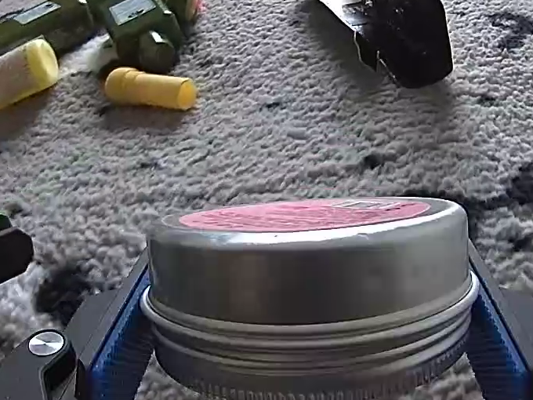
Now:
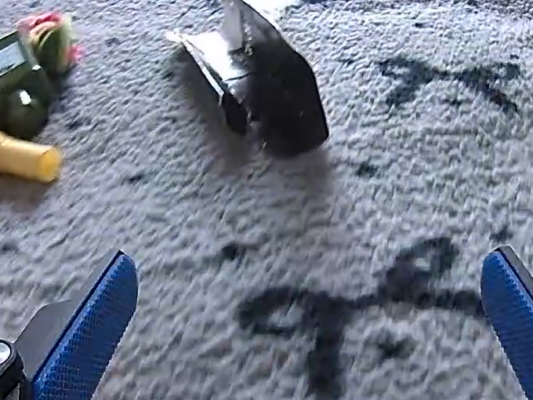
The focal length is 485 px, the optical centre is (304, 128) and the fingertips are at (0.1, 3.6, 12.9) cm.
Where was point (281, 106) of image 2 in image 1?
[401, 48]
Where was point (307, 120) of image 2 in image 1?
[430, 58]
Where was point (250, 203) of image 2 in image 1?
[385, 123]
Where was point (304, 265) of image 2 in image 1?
[439, 172]
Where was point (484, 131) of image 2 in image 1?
out of view
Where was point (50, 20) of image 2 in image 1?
out of view
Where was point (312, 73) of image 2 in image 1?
[440, 7]
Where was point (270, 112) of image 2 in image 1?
[393, 53]
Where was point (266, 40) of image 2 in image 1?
out of view
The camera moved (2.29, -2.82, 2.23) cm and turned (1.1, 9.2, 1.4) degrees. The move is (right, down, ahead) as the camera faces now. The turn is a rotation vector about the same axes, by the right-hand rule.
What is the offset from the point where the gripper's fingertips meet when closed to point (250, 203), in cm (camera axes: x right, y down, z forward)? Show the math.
Match in image 1: (385, 123)
Lens distortion: small
Without the rotation = (385, 123) rotated by (-1.1, -9.2, -1.4) degrees = (306, 131)
Parallax in y = 131 - 203 = -72 px
Pixels from centre = 131 - 128 = 3 px
Depth = (focal length * move down - pixels from centre * move ahead) / parallax = (485 * (-2.82) - 3 * 2.23) / (-72) = (-1367.7 - 6.69) / (-72) = -1374.39 / (-72) = 19.1 cm
Right of the camera = (x - centre x) * depth / focal length = (250 - 304) * 19.1 / 485 = -2.1 cm
Down from the camera = (y - centre y) * depth / focal length = (203 - 128) * 19.1 / 485 = 3.0 cm
From the fingertips = (right, down, depth) - fingertips = (-2.1, 3.0, 19.1) - (0.1, 3.6, 12.9) = (-2.2, -0.6, 6.2) cm
Is that point where the fingertips would close? no
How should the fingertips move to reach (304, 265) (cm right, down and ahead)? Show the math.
Match in image 1: (439, 172)
Lens distortion: small
Without the rotation = (439, 172) rotated by (-1.1, -9.2, -1.4) degrees = (359, 178)
Parallax in y = 178 - 265 = -87 px
Pixels from centre = 178 - 128 = 50 px
Depth = (focal length * move down - pixels from centre * move ahead) / parallax = (485 * (-2.82) - 50 * 2.23) / (-87) = (-1367.7 - 111.5) / (-87) = -1479.2 / (-87) = 17.0 cm
Right of the camera = (x - centre x) * depth / focal length = (304 - 304) * 17.0 / 485 = 0.0 cm
Down from the camera = (y - centre y) * depth / focal length = (265 - 128) * 17.0 / 485 = 4.8 cm
From the fingertips = (right, down, depth) - fingertips = (0.0, 4.8, 17.0) - (0.1, 3.6, 12.9) = (-0.1, 1.2, 4.1) cm
Is that point where the fingertips would close? no
